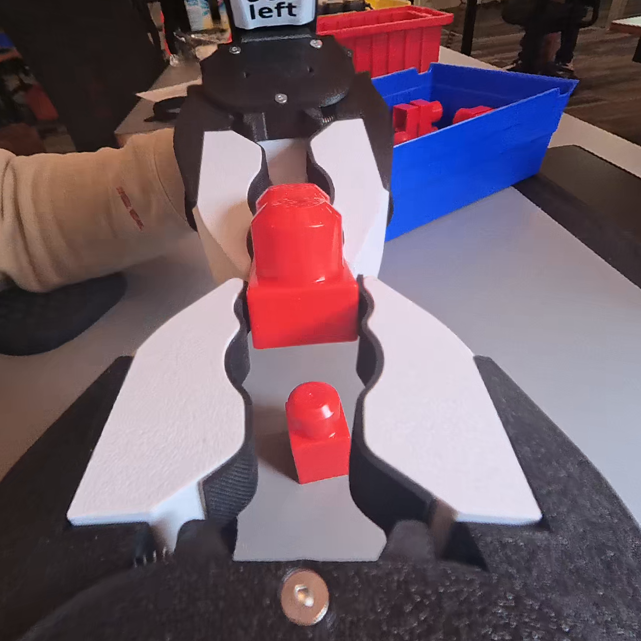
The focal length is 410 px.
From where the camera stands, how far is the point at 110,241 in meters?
0.34

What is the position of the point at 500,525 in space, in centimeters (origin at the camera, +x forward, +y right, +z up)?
(6.3, 2.7, -3.0)

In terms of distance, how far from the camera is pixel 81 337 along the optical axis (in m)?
0.35

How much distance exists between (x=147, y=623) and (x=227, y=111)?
0.631 ft

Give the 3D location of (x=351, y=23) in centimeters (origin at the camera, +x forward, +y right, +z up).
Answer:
(90.2, 6.6, 66.6)

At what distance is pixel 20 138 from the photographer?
3026mm

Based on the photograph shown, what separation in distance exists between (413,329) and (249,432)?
0.05m

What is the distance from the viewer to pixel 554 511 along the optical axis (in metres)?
0.07

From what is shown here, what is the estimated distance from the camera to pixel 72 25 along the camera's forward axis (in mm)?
1051

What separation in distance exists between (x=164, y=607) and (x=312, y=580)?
1.8cm

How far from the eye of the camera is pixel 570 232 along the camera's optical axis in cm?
41.0

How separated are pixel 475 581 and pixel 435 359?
48 mm

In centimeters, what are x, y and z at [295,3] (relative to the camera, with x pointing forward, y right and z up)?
(18.3, -1.2, 14.5)

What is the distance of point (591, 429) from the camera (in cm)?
25.2

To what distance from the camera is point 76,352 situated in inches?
13.26

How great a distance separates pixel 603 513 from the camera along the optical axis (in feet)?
0.21

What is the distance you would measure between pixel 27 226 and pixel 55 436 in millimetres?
331
